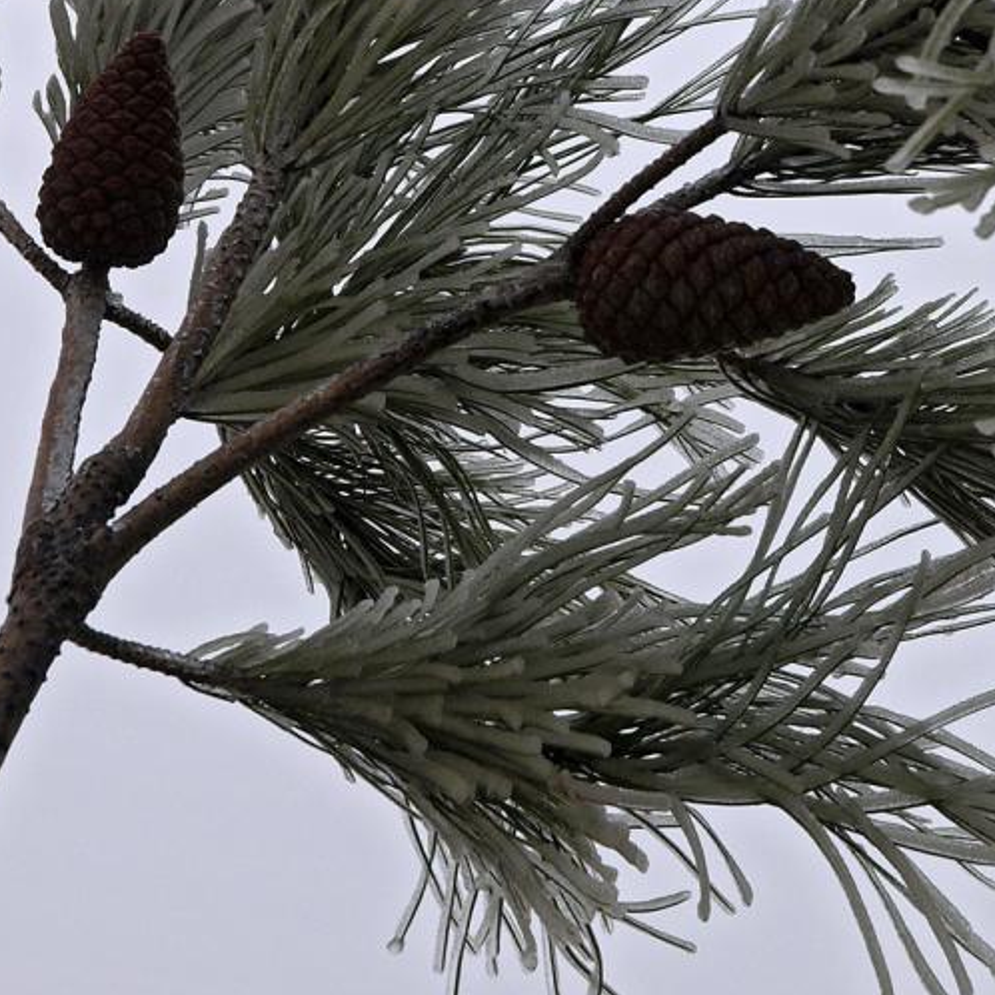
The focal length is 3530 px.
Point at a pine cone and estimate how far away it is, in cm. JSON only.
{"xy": [698, 286], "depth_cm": 88.6}
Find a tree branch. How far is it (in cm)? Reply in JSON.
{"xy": [382, 364], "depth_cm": 92.3}
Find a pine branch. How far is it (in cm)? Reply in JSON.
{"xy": [652, 722], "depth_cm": 91.4}
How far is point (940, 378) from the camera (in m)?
0.936
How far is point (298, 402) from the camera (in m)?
0.928
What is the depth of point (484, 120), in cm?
102.0
